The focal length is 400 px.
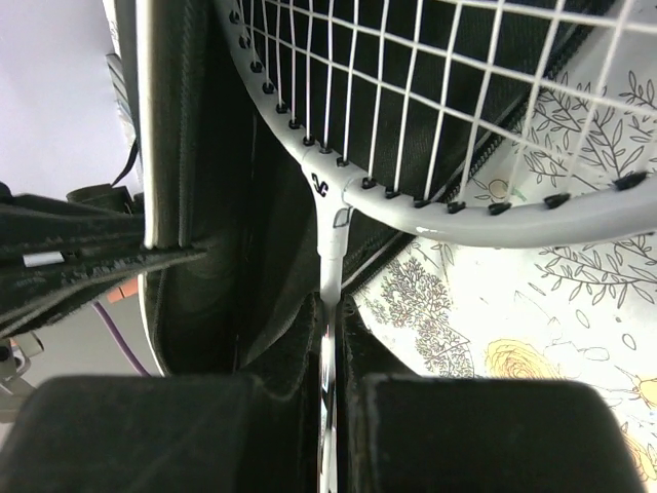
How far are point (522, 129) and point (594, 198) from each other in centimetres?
7.9

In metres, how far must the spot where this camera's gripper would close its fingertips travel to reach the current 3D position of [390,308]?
0.105

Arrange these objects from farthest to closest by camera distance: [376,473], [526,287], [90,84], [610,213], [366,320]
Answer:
[90,84] → [366,320] → [526,287] → [610,213] → [376,473]

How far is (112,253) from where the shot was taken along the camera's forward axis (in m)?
0.130

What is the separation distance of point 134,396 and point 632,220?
2.87 inches

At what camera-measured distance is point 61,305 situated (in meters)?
0.139

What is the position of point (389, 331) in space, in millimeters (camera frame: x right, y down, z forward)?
(37, 51, 258)

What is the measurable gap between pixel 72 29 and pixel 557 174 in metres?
0.660

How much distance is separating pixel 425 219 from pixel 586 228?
3.1 centimetres

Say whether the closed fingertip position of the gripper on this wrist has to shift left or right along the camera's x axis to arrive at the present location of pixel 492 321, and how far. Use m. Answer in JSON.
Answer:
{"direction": "right", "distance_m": 0.075}

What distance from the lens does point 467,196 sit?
0.168m

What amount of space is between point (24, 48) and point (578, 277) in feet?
2.258

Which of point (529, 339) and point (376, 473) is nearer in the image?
point (376, 473)

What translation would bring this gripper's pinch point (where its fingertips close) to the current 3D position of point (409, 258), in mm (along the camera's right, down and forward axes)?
(42, -15, 65)

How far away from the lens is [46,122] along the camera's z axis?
60.1cm

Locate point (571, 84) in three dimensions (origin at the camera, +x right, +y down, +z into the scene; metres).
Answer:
(0.072, -0.050, 0.121)

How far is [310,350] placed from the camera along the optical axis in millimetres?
90

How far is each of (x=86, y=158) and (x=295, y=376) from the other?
0.752 metres

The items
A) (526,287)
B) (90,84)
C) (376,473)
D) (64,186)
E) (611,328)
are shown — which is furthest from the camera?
(64,186)

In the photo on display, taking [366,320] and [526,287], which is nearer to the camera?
[526,287]

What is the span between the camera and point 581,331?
0.150 metres

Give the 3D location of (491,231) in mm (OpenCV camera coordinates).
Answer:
(32, -4, 80)

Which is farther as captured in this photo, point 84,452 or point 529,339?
point 529,339

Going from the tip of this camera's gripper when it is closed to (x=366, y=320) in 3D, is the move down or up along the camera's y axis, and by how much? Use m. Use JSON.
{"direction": "down", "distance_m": 0.029}

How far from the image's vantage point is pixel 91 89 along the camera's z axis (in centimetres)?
61.2

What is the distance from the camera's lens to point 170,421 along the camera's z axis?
0.102ft

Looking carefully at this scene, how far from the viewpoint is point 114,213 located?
0.137 metres
